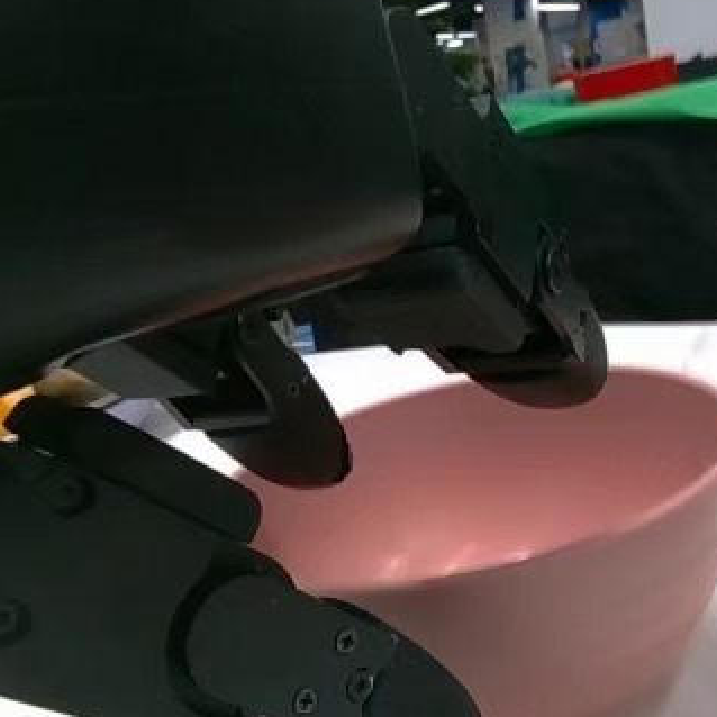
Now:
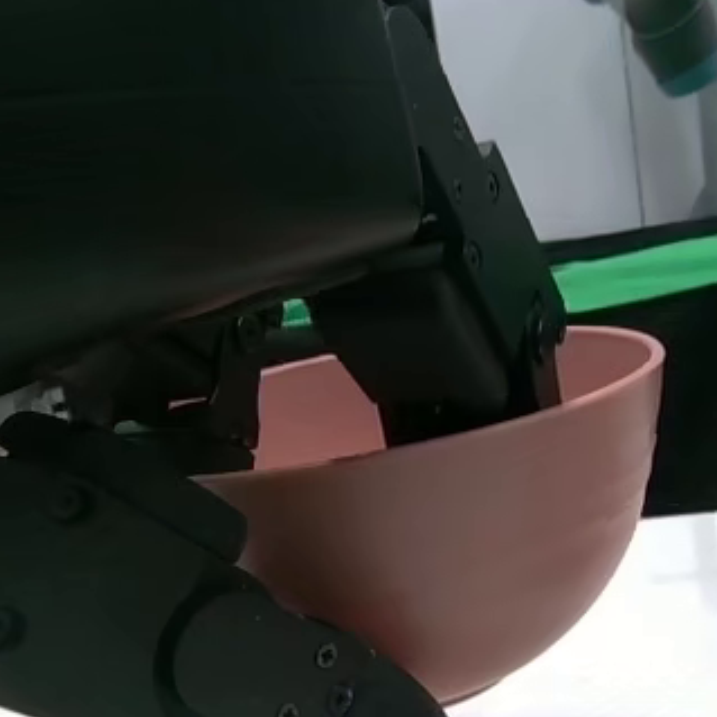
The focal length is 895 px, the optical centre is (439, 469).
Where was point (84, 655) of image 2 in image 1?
on the gripper
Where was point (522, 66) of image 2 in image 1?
out of view
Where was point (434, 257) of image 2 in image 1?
on the gripper
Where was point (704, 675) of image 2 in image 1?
out of view
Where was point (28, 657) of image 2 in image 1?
on the gripper
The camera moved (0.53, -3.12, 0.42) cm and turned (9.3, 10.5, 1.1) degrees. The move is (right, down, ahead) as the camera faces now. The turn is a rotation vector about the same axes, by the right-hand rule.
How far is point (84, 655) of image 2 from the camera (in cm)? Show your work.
Same point in image 1: it moves with the camera, so can't triangulate
Depth by eye ≈ 8.9 cm
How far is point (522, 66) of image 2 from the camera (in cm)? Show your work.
Same point in image 1: out of view, so can't triangulate
Depth by eye ≈ 221.4 cm
